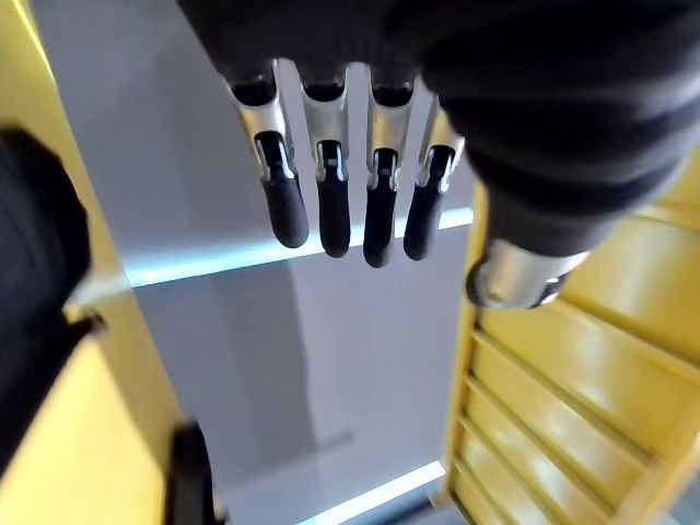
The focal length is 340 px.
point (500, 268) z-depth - 0.081 meters
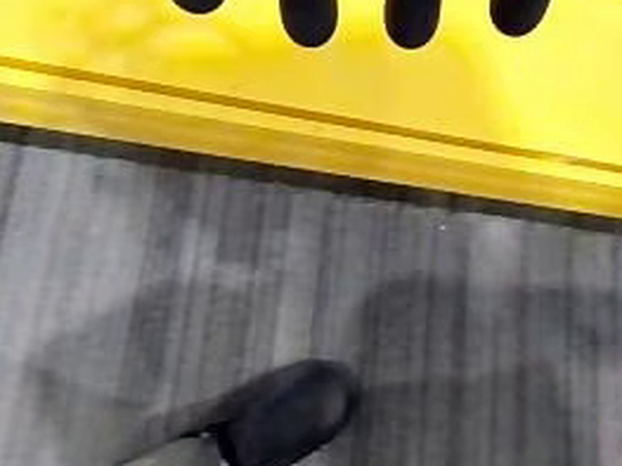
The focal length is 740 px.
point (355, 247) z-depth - 0.590 meters
